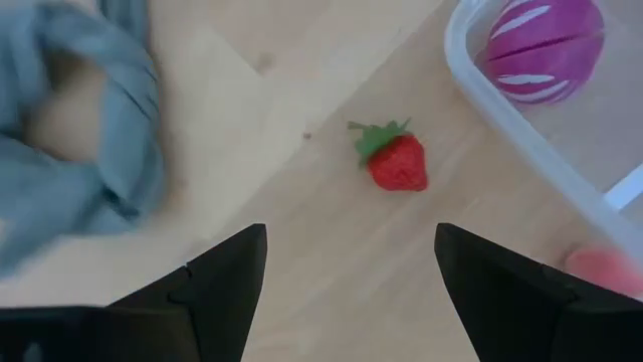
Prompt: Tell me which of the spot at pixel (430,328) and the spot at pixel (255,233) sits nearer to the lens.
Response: the spot at pixel (255,233)

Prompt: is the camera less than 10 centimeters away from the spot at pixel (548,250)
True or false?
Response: false

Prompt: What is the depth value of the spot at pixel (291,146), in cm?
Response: 19.6 centimeters

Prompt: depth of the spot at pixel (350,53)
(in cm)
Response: 19.1 centimeters

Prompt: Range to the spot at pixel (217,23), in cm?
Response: 19.6 centimeters

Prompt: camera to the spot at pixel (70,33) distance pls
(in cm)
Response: 17.5 centimeters

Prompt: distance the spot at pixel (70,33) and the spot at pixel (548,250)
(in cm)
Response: 29.3 centimeters

